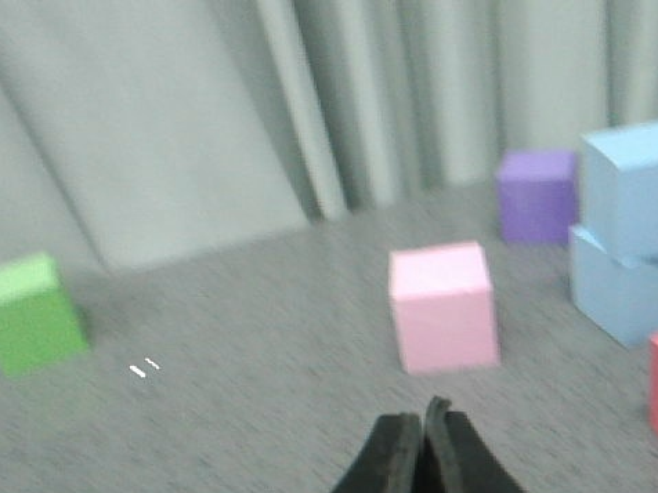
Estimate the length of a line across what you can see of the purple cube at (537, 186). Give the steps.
Real size: about 8.1 cm
Endpoints: (537, 151), (537, 242)
Size in the image = 242 - 151 = 91 px
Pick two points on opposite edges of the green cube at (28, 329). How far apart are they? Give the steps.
Real size: about 8.7 cm
Endpoints: (6, 264), (41, 365)
Size in the image = sqrt((41 - 6)^2 + (365 - 264)^2) = 107 px
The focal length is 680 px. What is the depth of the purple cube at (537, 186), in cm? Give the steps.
Distance from the camera = focal length * real size / size in the image = 680 * 8.1 / 91 = 60.5 cm
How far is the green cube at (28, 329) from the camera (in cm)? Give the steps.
Distance from the camera = focal length * real size / size in the image = 680 * 8.7 / 107 = 55.3 cm
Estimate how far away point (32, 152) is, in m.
0.583
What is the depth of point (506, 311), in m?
0.502
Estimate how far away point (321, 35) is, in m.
0.652
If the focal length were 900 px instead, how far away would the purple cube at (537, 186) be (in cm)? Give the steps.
Distance from the camera = focal length * real size / size in the image = 900 * 8.1 / 91 = 80.1 cm
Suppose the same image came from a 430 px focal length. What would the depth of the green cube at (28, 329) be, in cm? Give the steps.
Distance from the camera = focal length * real size / size in the image = 430 * 8.7 / 107 = 35.0 cm
